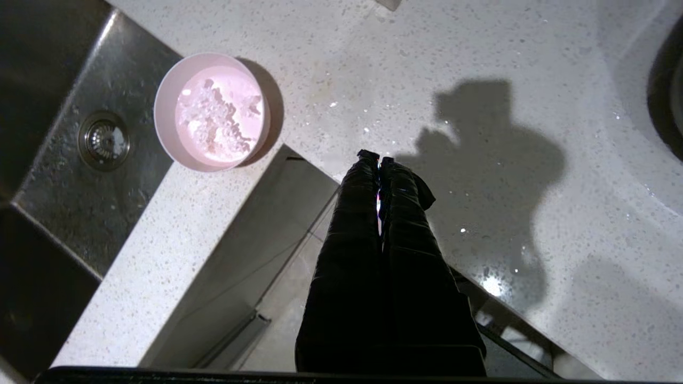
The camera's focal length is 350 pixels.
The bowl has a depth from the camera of 37.3 centimeters.
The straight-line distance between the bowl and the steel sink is 47.2 centimeters.
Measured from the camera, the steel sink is 68.2 centimeters away.
